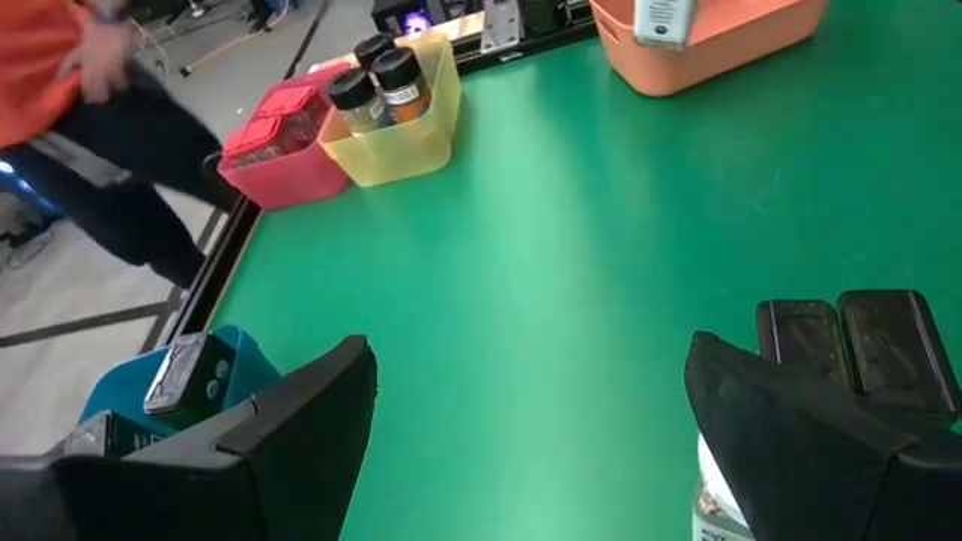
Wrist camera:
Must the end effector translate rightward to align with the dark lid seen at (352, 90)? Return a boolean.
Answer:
false
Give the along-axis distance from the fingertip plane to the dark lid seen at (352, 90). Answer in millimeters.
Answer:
About 394 millimeters along the axis.
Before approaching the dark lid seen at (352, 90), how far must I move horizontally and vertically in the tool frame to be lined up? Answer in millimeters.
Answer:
It's 138 millimeters to the left and 63 millimeters up.
